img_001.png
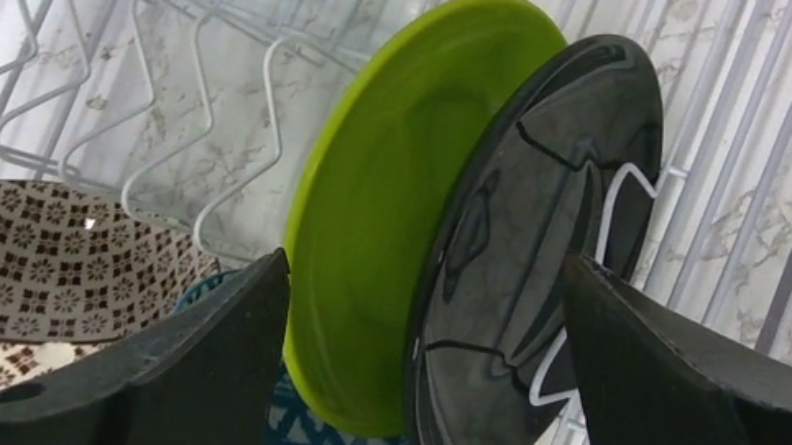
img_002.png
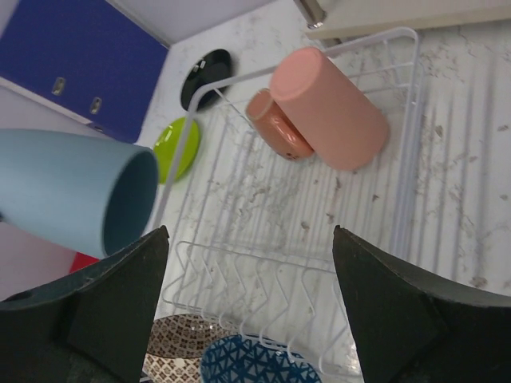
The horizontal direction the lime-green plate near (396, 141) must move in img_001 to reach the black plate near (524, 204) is right.
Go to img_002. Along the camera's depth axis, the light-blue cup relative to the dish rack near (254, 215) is closer.
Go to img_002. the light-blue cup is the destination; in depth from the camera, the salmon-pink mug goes closer
